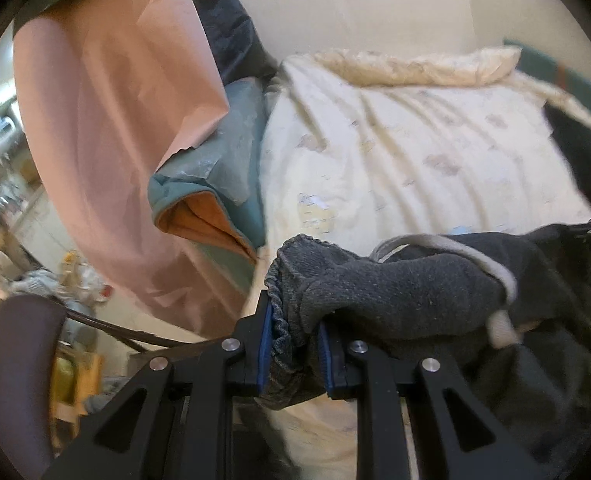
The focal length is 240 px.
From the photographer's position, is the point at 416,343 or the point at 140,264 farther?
the point at 140,264

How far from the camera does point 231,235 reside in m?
0.225

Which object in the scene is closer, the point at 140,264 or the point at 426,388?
the point at 426,388

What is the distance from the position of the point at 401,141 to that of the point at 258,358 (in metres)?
0.467

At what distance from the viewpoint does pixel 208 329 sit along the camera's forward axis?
1.872ft

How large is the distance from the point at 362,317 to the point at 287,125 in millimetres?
392

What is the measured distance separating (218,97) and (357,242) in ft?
0.739

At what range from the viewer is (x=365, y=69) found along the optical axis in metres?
0.663

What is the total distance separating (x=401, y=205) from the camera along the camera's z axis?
31.7 centimetres

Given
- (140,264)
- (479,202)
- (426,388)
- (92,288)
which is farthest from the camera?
(92,288)

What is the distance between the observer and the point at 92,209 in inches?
12.27

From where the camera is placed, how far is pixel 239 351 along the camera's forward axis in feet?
0.232

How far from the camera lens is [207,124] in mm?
206

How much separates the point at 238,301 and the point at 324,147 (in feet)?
1.128

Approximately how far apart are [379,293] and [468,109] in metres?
0.684

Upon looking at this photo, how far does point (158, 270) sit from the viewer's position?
442 mm

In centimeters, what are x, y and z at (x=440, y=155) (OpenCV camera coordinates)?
(27.1, -15.6, 36.6)

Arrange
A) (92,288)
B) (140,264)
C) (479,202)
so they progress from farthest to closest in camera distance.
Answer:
1. (92,288)
2. (140,264)
3. (479,202)

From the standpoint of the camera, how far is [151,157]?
332mm

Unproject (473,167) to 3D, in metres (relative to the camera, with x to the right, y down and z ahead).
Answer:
(0.325, -0.131, 0.330)

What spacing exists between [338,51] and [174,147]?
33.33 inches

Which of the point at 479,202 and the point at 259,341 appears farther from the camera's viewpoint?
the point at 479,202

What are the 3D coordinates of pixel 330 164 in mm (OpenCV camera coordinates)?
(51, -110, 332)
